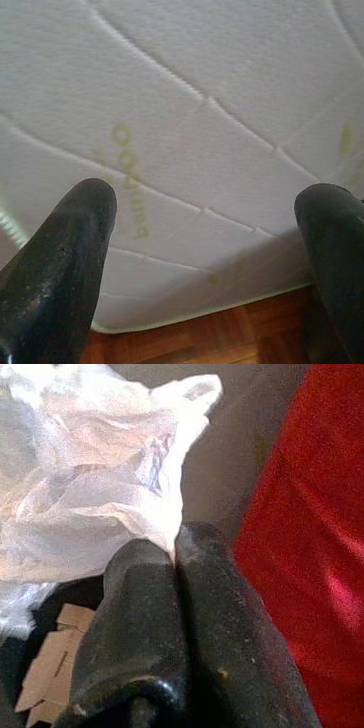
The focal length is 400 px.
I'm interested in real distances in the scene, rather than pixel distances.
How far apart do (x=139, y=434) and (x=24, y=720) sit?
488 mm

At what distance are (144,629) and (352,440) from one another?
25.9 centimetres

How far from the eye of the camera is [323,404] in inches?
11.02

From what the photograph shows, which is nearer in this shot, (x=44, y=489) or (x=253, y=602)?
(x=253, y=602)

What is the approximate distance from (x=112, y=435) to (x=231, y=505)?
37.6cm

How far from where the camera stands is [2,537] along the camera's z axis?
0.362 ft

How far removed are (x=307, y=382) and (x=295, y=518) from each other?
0.10 metres

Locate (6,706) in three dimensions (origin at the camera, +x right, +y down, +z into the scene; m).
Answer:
(-0.207, 0.190, 0.452)

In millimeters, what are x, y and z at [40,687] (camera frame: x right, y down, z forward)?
(-179, 178, 486)

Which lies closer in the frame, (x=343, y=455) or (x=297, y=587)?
(x=343, y=455)

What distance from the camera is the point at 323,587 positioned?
363 mm

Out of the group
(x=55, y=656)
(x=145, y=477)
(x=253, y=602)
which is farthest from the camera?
(x=55, y=656)

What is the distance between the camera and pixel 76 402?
104 mm

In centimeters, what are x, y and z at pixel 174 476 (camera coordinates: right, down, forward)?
(-0.2, -1.6, 9.6)

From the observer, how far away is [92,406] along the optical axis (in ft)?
0.34

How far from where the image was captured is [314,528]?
328 mm

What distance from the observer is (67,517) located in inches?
4.11

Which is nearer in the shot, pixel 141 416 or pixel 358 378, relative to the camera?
pixel 141 416

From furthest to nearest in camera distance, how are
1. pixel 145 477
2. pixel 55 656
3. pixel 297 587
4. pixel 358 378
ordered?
pixel 55 656 → pixel 297 587 → pixel 358 378 → pixel 145 477

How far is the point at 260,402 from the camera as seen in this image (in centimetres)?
38.6

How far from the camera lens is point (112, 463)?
0.329ft

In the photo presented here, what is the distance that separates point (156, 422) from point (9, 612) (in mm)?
69

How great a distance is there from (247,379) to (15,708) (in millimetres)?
443
